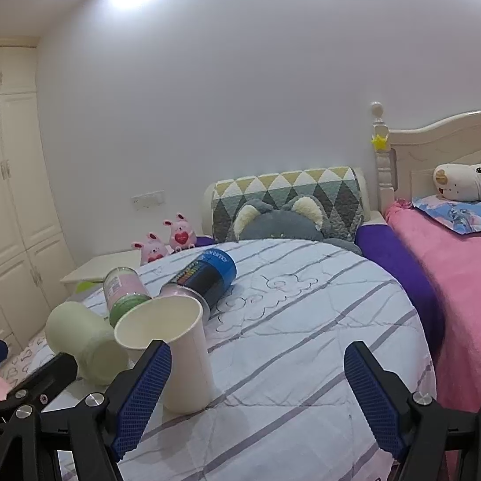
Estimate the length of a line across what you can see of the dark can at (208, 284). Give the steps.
Real size ≈ 6.4 cm
Edges: (184, 268), (223, 294)
Size in the image = sqrt((223 - 184)^2 + (294 - 268)^2) = 47 px
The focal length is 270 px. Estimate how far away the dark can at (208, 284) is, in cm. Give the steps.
Depth = focal length * real size / size in the image = 270 * 6.4 / 47 = 36.8 cm
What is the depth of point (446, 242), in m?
0.736
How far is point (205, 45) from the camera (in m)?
0.981
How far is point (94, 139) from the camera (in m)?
1.337
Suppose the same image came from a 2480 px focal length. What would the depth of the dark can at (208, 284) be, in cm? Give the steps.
Depth = focal length * real size / size in the image = 2480 * 6.4 / 47 = 337.7 cm
